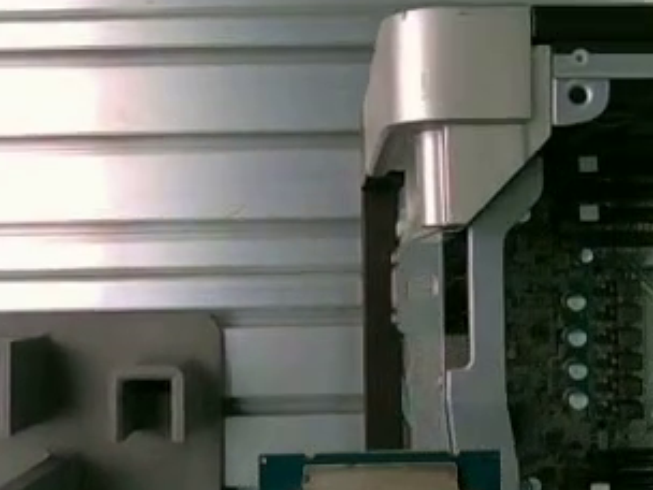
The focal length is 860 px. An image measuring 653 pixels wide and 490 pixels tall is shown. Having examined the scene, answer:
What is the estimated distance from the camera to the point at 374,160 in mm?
296

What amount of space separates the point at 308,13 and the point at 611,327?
0.636ft

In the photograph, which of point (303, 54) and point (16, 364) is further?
point (303, 54)

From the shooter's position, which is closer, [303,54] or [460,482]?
[460,482]

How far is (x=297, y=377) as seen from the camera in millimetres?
384

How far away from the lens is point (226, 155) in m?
0.388

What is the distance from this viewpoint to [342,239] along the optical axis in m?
0.387

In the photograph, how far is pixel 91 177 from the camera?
15.25 inches

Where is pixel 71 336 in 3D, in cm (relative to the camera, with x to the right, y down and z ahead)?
(-11.3, 4.1, 38.0)

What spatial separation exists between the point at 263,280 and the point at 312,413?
0.209 ft

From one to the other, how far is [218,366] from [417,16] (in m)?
0.209

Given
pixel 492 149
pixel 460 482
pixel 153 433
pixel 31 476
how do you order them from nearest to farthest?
1. pixel 460 482
2. pixel 492 149
3. pixel 31 476
4. pixel 153 433

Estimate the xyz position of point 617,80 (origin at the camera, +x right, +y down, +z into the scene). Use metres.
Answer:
(0.075, -0.043, 0.220)

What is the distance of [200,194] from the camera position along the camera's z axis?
387 millimetres

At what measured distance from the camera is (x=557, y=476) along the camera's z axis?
0.361 meters

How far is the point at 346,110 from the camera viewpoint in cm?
38.9

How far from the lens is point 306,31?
390 millimetres

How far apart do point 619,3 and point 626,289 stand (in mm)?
135

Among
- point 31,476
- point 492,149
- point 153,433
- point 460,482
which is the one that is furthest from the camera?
point 153,433

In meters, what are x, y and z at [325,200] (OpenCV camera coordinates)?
(0.000, -0.020, 0.387)

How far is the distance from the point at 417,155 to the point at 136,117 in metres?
0.196

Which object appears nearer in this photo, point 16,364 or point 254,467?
point 16,364

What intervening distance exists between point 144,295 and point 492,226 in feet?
0.661
